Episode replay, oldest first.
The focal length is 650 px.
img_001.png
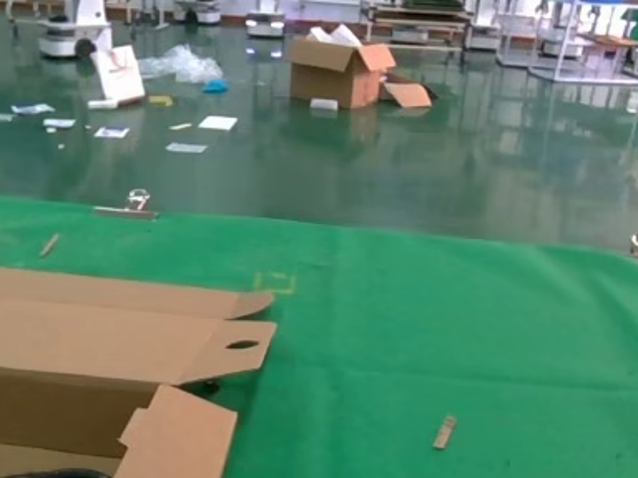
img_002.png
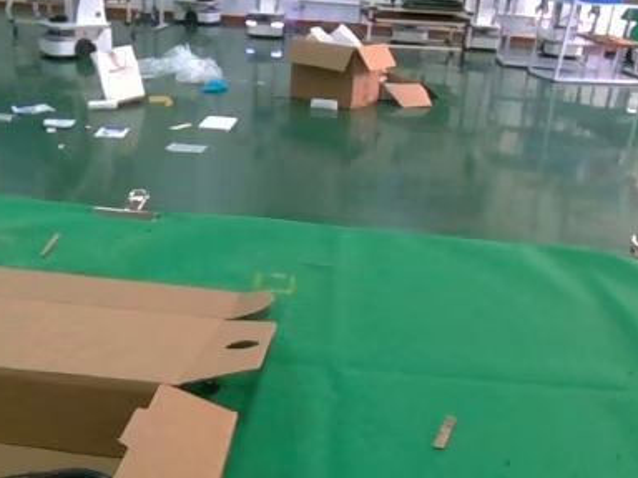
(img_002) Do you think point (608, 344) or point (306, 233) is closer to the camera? point (608, 344)
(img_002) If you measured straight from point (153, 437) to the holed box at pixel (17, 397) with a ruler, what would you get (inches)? 4.5in
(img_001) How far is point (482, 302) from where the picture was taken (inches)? 24.4in
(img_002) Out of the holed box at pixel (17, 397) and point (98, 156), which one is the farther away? point (98, 156)
